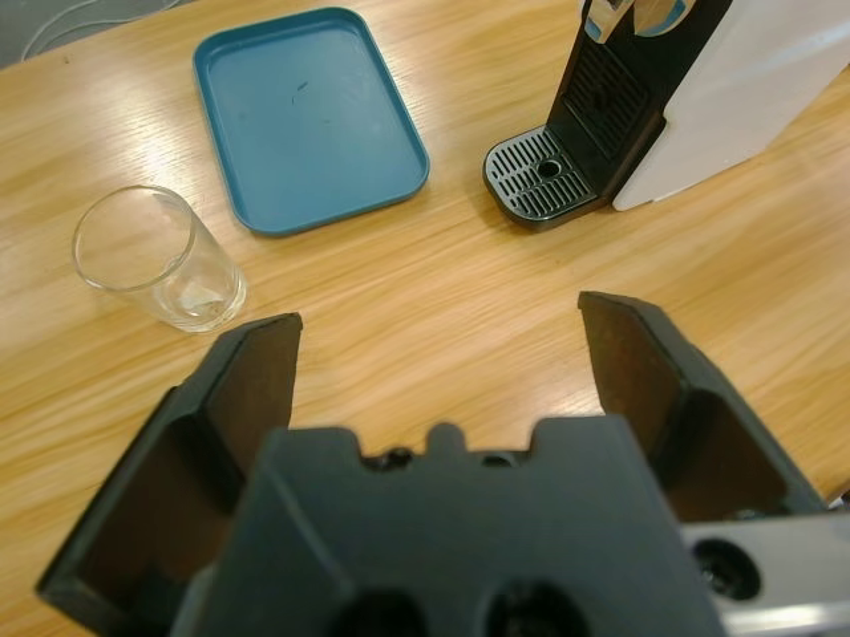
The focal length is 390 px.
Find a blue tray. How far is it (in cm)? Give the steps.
Pixel: (308, 112)
Opposite edges: (216, 145), (398, 91)
Size in pixels = √((398 - 216)² + (145 - 91)²) = 190 px
Actual size ≈ 17.3 cm
Distance from the camera = focal length × actual size / size in pixels = 390 × 17.3 / 190 = 35.5 cm
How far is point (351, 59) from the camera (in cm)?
38.7
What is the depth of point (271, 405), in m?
0.10
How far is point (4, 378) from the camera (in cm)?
28.2
